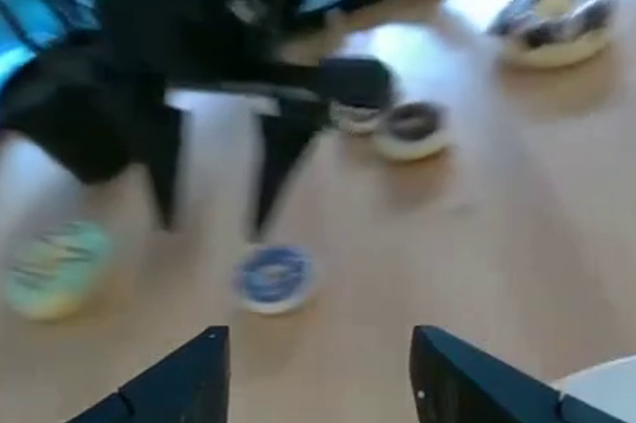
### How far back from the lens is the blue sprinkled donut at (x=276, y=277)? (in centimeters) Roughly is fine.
Roughly 35 cm

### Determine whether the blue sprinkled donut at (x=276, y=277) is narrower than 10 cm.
Yes

